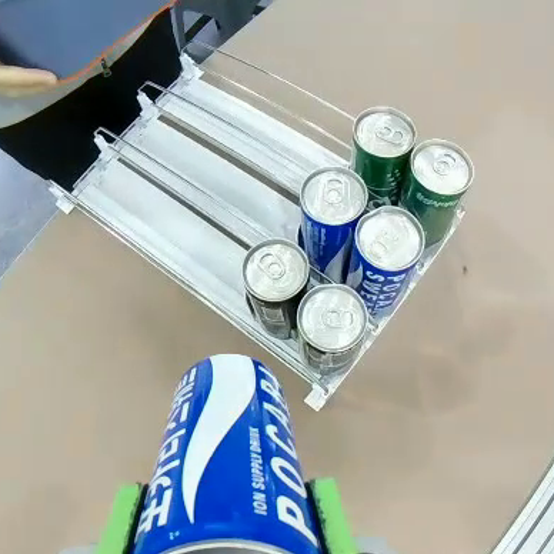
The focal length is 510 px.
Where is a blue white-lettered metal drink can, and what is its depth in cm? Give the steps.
Position in the image: (333, 196)
Edges: (303, 213), (353, 229)
Apparent size = sqrt((353 - 303)^2 + (229 - 213)^2) = 52 px
Physical size: about 4.0 cm
Distance = focal length * physical size / apparent size = 510 * 4.0 / 52 = 39.2 cm
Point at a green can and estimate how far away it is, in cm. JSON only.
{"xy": [441, 177], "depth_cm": 36.2}
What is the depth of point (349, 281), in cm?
43.8
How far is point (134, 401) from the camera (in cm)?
51.0
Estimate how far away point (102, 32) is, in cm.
32.8
